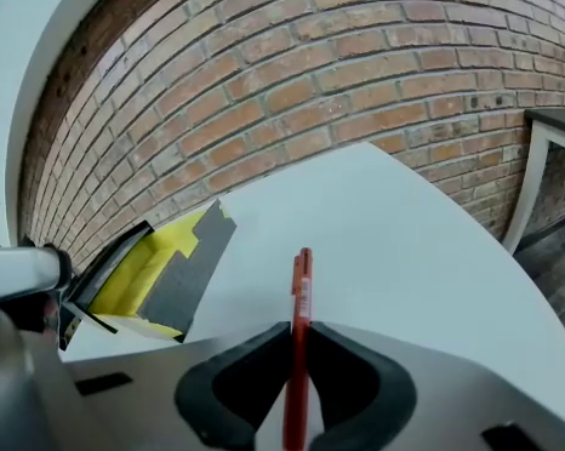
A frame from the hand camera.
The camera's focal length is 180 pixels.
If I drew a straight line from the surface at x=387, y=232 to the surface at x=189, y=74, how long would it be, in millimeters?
Straight line: 504 millimeters.
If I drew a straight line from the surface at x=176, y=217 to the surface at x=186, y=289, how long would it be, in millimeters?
Straight line: 463 millimeters.
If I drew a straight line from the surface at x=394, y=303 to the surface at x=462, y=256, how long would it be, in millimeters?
Straight line: 68 millimeters.
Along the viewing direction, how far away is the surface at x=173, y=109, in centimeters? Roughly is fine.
Maybe 38 centimeters.
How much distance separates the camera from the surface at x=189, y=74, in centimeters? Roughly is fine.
It's roughly 34 centimeters from the lens.
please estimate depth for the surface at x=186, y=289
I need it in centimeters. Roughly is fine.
Its depth is about 18 centimeters.
